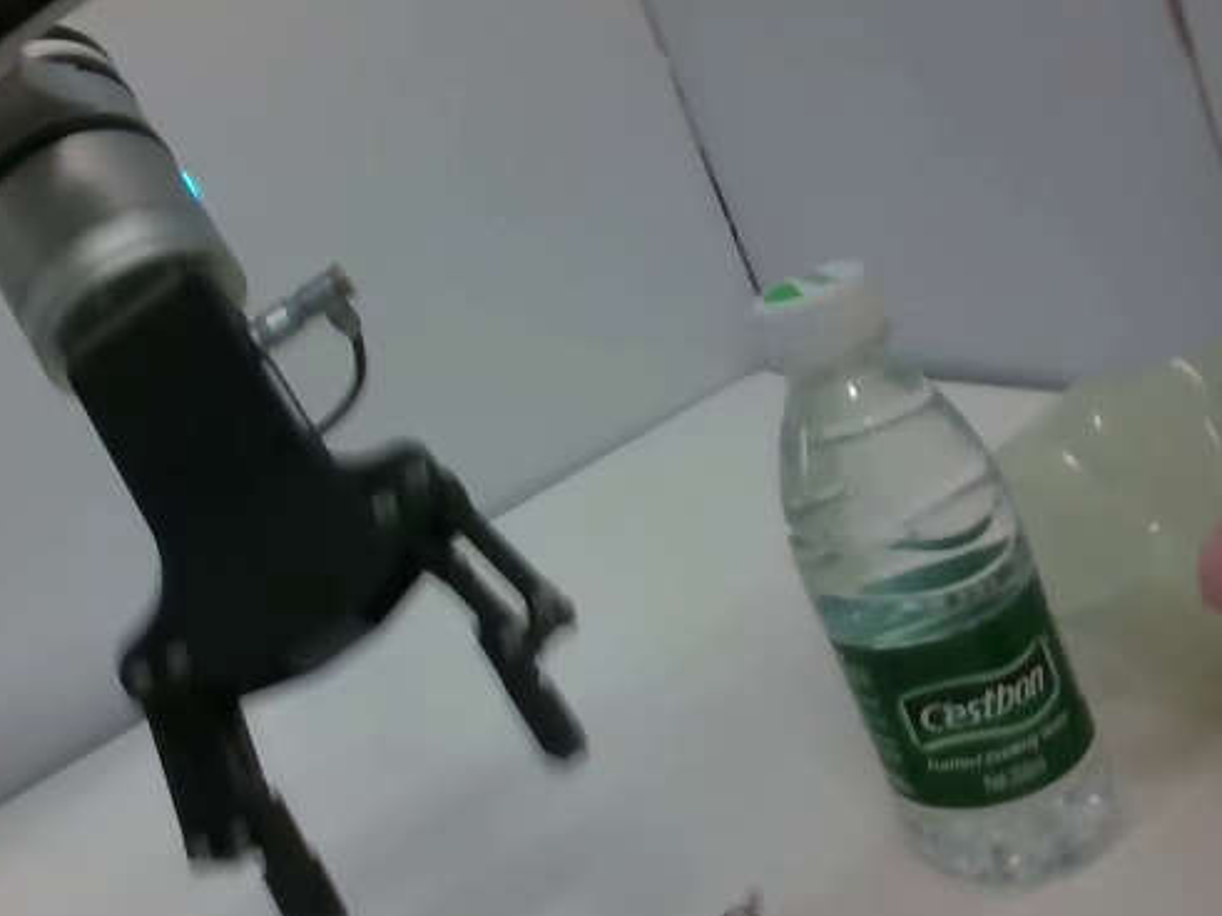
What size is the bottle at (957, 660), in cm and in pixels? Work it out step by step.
Real size: about 17.7 cm
Endpoints: (798, 279), (1047, 876)
Size in the image = sqrt((1047 - 798)^2 + (876 - 279)^2) = 647 px
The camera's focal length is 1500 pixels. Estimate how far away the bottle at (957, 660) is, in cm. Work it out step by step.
Depth = focal length * real size / size in the image = 1500 * 17.7 / 647 = 41.0 cm
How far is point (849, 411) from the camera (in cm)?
39.1
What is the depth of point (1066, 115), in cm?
63.6
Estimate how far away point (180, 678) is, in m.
0.367
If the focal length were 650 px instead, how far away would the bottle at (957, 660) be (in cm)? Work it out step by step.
Depth = focal length * real size / size in the image = 650 * 17.7 / 647 = 17.8 cm
